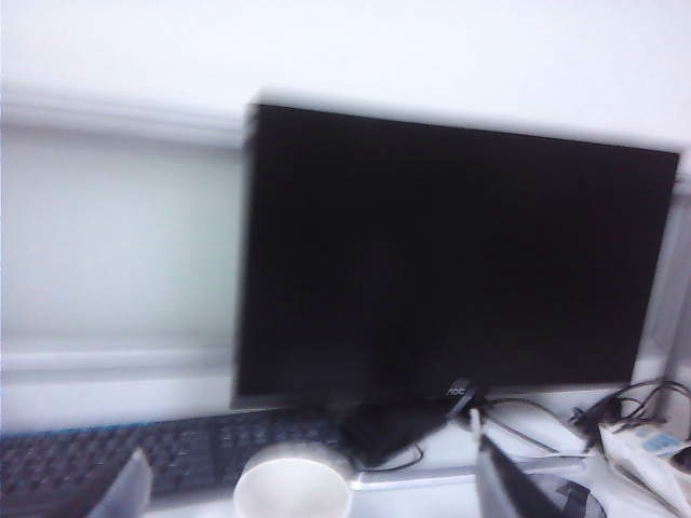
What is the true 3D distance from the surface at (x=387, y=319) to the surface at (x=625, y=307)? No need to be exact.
33 centimeters

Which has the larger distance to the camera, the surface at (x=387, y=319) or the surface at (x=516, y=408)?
The surface at (x=516, y=408)

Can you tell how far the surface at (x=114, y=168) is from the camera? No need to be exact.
53 centimeters

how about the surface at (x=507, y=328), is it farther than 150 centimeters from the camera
Nope

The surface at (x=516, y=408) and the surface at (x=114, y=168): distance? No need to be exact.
64 centimeters

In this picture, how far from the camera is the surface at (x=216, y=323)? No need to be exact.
60 centimeters

